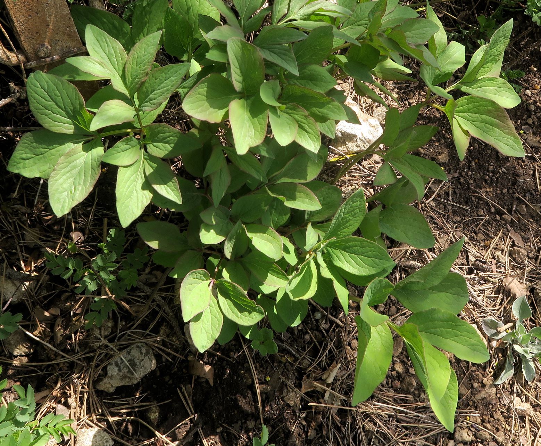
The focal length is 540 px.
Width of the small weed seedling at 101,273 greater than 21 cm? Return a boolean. False
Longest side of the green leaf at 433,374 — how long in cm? 10 cm
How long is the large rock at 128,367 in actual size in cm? 7 cm
